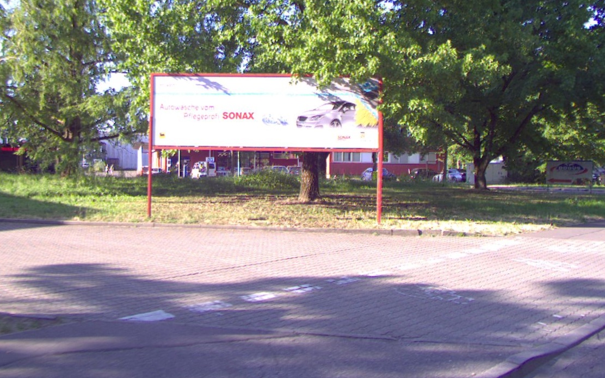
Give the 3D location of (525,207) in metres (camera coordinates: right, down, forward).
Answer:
(6.20, 0.48, 16.48)

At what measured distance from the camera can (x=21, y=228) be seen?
9.98 metres

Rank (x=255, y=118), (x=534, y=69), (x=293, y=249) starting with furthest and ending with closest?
1. (x=534, y=69)
2. (x=255, y=118)
3. (x=293, y=249)

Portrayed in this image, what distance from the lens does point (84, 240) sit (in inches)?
349

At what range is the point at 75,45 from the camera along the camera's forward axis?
59.6ft

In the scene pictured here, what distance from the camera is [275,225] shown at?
450 inches

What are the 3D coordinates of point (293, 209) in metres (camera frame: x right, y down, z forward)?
(-0.27, 0.50, 14.08)

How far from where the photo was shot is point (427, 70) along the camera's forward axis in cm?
1145

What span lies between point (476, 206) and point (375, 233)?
6020mm

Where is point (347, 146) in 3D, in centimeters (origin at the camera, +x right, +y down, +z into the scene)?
(95, -90, 1210)

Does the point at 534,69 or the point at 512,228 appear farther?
the point at 534,69

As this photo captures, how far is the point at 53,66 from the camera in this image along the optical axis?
18.9 m

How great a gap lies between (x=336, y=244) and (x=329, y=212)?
3.90 m

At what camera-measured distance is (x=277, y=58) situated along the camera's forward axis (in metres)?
12.2

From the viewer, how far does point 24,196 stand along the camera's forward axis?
1469 cm

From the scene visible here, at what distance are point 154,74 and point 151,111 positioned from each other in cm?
80

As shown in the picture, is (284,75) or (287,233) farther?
(284,75)

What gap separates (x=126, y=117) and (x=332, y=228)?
8726 mm

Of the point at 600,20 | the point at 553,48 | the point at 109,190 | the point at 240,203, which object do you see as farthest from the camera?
the point at 600,20

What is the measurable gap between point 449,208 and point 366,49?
6.31m

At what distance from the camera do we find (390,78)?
40.8 ft

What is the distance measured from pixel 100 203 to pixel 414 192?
11771mm

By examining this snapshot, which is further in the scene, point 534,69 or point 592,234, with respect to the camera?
point 534,69
